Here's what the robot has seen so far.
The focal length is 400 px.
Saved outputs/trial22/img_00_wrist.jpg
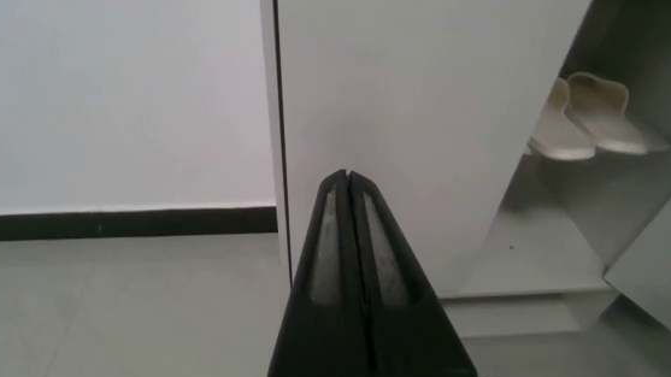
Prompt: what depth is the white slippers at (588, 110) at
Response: approximately 23.9 in

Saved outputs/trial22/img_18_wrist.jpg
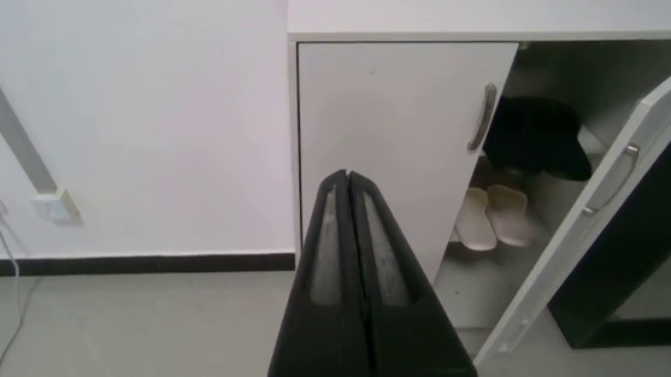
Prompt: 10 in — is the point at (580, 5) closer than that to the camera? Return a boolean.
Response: false

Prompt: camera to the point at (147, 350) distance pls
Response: approximately 40.8 in

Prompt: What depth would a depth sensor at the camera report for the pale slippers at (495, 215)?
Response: approximately 36.0 in

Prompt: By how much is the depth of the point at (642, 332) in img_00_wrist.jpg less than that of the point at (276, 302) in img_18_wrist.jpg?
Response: 14.2 in

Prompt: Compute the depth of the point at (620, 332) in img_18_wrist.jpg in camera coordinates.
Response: approximately 42.6 in

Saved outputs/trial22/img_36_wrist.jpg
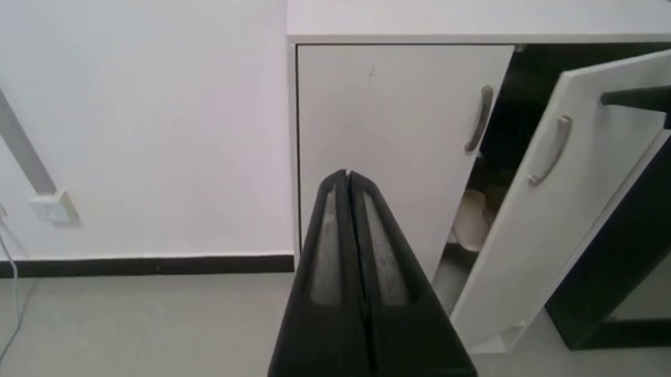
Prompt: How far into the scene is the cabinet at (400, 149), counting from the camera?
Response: approximately 23.5 in

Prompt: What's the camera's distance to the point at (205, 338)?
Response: approximately 42.3 in

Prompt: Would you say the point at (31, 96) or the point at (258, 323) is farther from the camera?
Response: the point at (258, 323)

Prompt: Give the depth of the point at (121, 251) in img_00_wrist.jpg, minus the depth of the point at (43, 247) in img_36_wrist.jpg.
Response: -9.0 in

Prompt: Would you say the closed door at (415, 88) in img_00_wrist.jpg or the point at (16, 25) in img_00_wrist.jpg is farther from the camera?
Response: the point at (16, 25) in img_00_wrist.jpg

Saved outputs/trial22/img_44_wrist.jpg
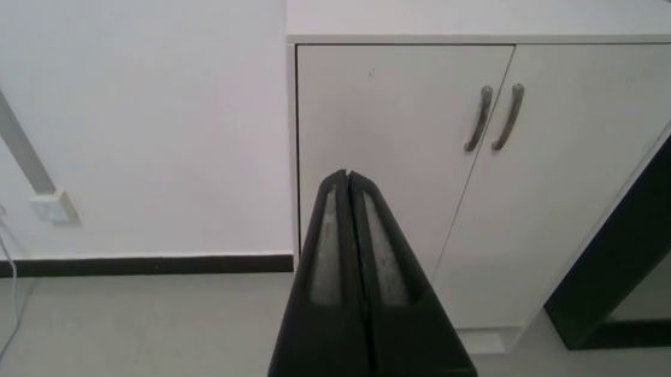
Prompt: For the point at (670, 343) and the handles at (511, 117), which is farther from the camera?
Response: the point at (670, 343)

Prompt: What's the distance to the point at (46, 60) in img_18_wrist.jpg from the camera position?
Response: approximately 30.1 in

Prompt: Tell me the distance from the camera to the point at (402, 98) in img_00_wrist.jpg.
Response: approximately 15.7 in

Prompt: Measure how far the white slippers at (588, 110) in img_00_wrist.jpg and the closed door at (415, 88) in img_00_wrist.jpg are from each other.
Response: approximately 14.6 in

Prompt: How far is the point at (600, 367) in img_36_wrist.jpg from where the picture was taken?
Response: approximately 43.4 in

